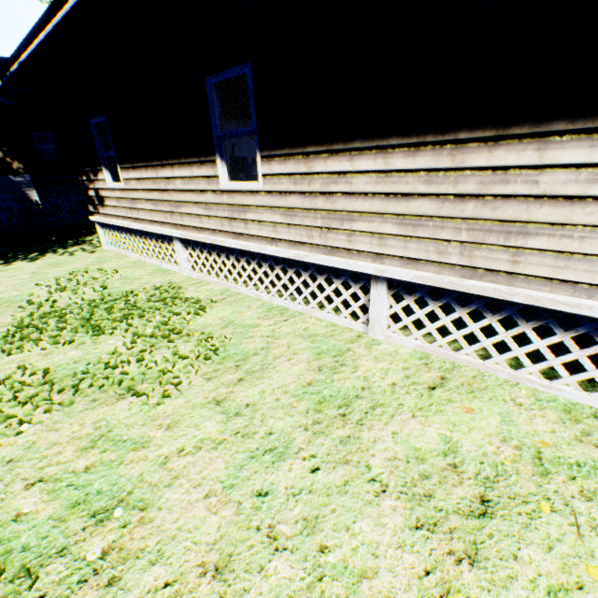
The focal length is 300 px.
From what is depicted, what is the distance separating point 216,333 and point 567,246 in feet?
13.8

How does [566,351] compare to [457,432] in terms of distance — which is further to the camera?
[566,351]

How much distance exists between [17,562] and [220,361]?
2295 mm

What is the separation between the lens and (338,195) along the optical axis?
3.82 meters

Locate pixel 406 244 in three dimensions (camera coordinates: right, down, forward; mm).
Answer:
(1254, -635, 3475)

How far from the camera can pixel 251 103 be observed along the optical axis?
13.7ft

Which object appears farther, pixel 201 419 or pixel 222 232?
pixel 222 232

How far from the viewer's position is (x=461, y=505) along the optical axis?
214cm

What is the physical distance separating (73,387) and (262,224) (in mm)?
3342

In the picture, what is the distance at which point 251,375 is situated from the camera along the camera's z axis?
361cm

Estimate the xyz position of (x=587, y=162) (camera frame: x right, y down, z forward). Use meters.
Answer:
(2.26, -1.07, 2.34)

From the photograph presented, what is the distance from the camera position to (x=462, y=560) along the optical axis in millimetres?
1853

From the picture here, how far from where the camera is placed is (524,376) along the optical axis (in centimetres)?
322

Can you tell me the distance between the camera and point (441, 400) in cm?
309

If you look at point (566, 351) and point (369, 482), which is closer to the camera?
point (369, 482)

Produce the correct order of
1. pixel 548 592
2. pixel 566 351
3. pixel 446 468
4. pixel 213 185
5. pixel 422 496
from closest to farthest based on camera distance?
pixel 548 592, pixel 422 496, pixel 446 468, pixel 566 351, pixel 213 185

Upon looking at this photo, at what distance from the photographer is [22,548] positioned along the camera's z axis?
202 centimetres

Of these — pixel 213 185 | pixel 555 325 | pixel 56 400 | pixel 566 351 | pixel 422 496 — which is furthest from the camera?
pixel 213 185

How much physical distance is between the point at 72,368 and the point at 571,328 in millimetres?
5681

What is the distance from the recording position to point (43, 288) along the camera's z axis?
6.71 m

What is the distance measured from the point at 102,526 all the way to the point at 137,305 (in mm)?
4213

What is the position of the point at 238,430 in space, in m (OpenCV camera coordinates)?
(-0.58, 1.25, 2.85)

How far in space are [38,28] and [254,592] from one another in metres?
7.76
